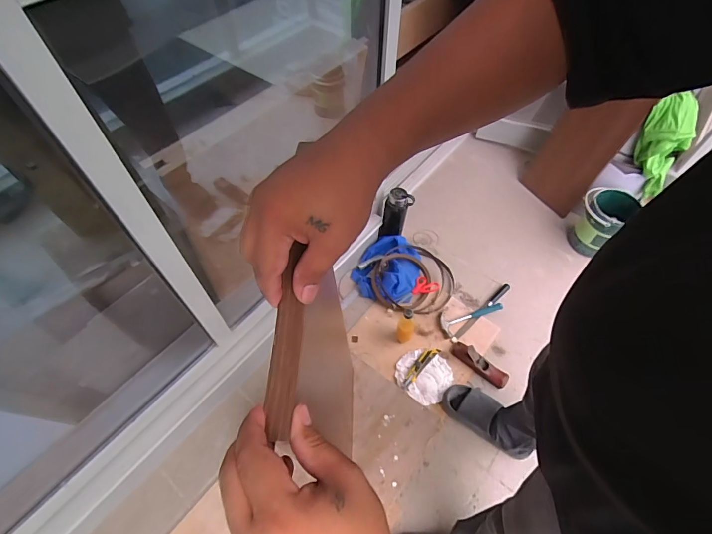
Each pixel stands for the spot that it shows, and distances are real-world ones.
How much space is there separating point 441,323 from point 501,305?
0.225 metres

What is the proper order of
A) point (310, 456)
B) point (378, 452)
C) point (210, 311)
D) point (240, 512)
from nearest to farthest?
point (240, 512) < point (310, 456) < point (378, 452) < point (210, 311)

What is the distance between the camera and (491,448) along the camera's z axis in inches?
44.33

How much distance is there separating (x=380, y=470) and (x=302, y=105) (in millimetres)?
1583

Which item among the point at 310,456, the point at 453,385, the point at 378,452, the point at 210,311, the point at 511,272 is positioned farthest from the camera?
the point at 511,272

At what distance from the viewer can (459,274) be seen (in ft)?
4.687

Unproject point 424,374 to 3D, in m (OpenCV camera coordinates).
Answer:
(0.216, 0.340, 1.205)

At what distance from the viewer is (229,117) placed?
1597 millimetres

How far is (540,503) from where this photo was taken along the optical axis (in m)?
0.524

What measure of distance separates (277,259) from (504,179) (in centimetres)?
153.6

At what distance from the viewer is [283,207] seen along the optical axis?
0.260 m

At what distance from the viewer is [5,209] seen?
57.59 inches

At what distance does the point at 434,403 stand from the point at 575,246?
0.814 m

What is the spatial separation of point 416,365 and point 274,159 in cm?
110.2

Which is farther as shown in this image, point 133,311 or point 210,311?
point 133,311

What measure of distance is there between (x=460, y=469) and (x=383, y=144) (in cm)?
108.9

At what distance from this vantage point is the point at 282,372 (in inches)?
11.35

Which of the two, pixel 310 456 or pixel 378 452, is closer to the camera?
pixel 310 456

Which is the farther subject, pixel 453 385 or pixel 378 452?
pixel 453 385

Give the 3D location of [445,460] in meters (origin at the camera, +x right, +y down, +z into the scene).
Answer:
(0.259, 0.556, 1.102)

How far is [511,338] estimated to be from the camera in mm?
1290

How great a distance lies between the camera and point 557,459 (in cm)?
46.9

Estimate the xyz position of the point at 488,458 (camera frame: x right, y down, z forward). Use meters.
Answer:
(0.386, 0.557, 1.112)
